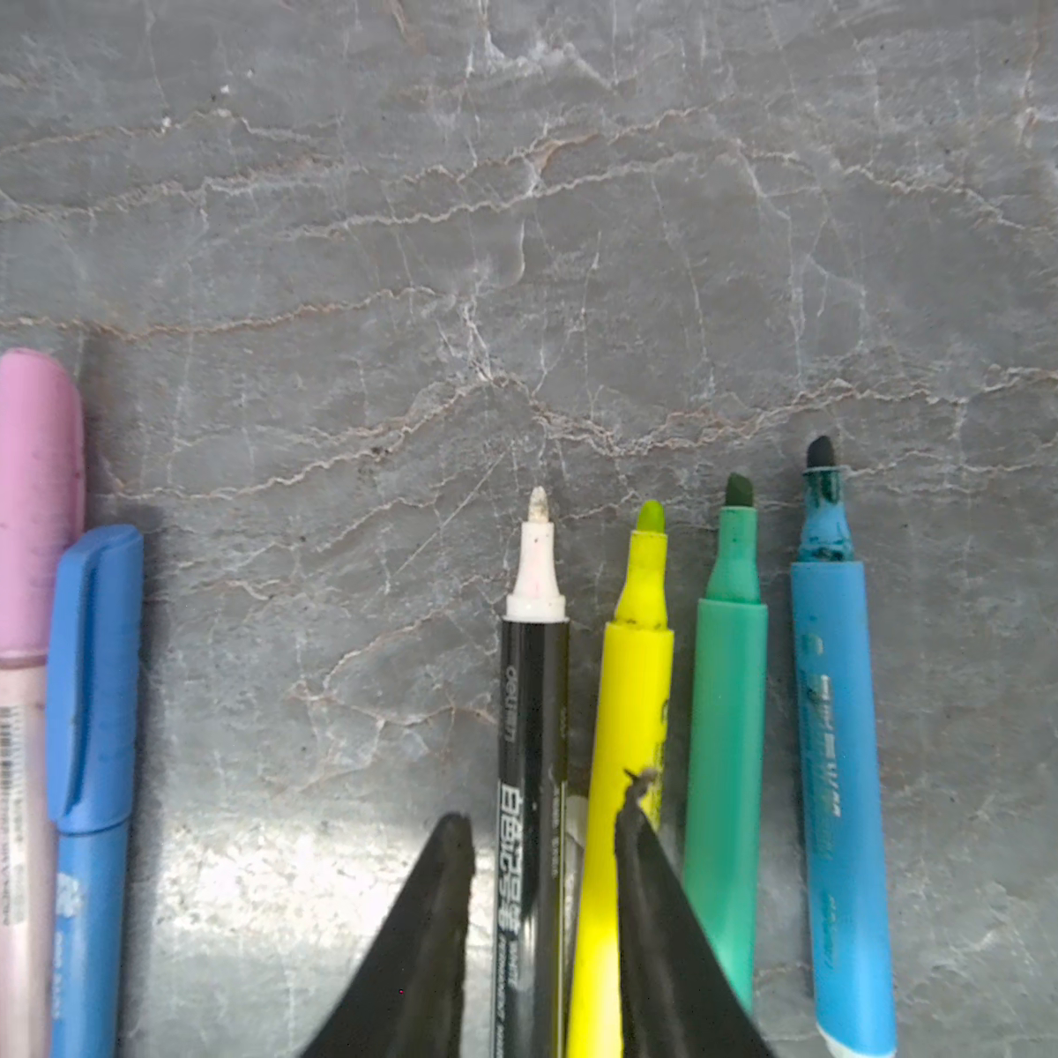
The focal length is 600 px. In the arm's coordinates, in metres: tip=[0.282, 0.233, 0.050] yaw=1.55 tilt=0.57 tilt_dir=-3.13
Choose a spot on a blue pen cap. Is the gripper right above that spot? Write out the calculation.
Blue pen cap: at (97, 585)
Where the gripper would land: (534, 788)
Gap right in the picture ≈ -0.089 m
Gap up in the picture ≈ 0.038 m
Picture right, in the arm's axes = (cos(yaw), sin(yaw)) = (cos(1.55), sin(1.55)) = (0.021, 1.000)
Picture up, in the arm's axes = (-sin(yaw), cos(yaw)) = (-1.000, 0.021)
Move = gap right × picture right + gap up × picture up = -0.089 × (0.021, 1.000) + 0.038 × (-1.000, 0.021) = (-0.040, -0.088) m
Goal = tip + move = (0.282, 0.233) + (-0.040, -0.088) = (0.242, 0.145) m
Length of the move = √((-0.040)² + (-0.088)²) = 0.097 m
Lined up (within 0.02 m)? 0.097 ≥ 0.02, so no
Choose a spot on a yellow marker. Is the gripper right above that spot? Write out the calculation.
Yellow marker: at (637, 633)
Where the gripper would land: (534, 788)
Gap right in the picture ≈ 0.021 m
Gap up in the picture ≈ 0.028 m
Picture right, in the arm's axes = (cos(yaw), sin(yaw)) = (cos(1.55), sin(1.55)) = (0.021, 1.000)
Picture up, in the arm's axes = (-sin(yaw), cos(yaw)) = (-1.000, 0.021)
Move = gap right × picture right + gap up × picture up = 0.021 × (0.021, 1.000) + 0.028 × (-1.000, 0.021) = (-0.028, 0.022) m
Goal = tip + move = (0.282, 0.233) + (-0.028, 0.022) = (0.254, 0.255) m
Length of the move = √((-0.028)² + 0.022²) = 0.036 m
Lined up (within 0.02 m)? 0.036 ≥ 0.02, so no
